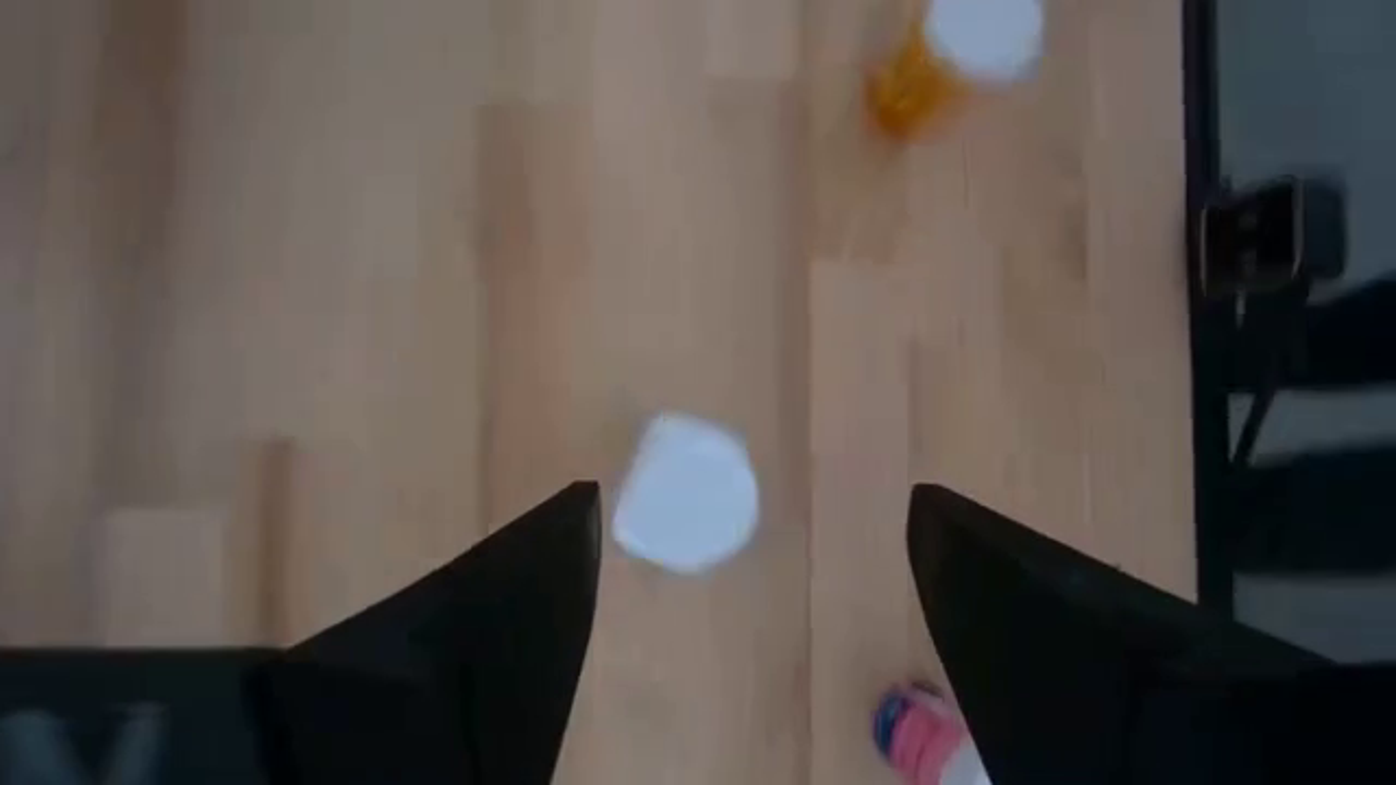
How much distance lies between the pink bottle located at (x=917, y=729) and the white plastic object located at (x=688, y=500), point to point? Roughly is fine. The actual distance between the pink bottle located at (x=917, y=729) and the white plastic object located at (x=688, y=500) is close to 15 centimetres.
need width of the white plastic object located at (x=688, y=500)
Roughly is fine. The true width of the white plastic object located at (x=688, y=500) is 4 centimetres.
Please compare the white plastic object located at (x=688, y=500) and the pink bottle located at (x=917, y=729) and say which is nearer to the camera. Of the white plastic object located at (x=688, y=500) and the pink bottle located at (x=917, y=729), the one in front from the camera's view is the white plastic object.
